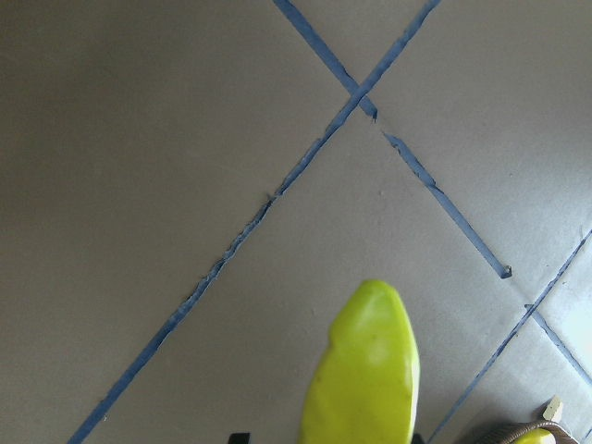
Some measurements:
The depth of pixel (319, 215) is 366 mm.
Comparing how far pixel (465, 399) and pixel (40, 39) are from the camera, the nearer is pixel (40, 39).
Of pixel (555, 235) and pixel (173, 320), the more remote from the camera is pixel (555, 235).
